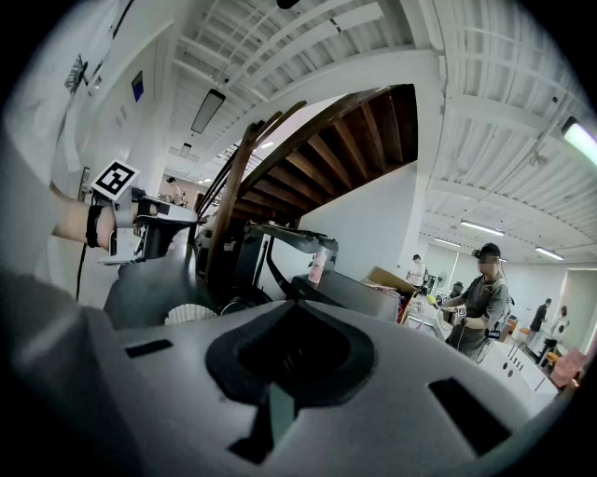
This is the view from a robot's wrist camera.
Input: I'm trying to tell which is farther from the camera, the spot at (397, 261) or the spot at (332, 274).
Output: the spot at (397, 261)
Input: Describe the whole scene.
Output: This is a wide, fisheye view of a large white indoor workspace with an exposed ceiling and strip lights. A wooden staircase rises in the middle, and an arm with a dark wristband reaches in from the left holding a device. On the right, a person in a cap stands by a cluttered table, with other people further back.
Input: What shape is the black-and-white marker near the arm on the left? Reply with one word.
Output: Square
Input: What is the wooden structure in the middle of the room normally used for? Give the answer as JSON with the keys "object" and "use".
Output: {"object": "staircase", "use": "walking up and down between floors"}
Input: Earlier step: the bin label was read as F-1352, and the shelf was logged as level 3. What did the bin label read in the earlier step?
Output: The bin label read F-1352.
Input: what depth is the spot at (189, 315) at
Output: 81.7 cm
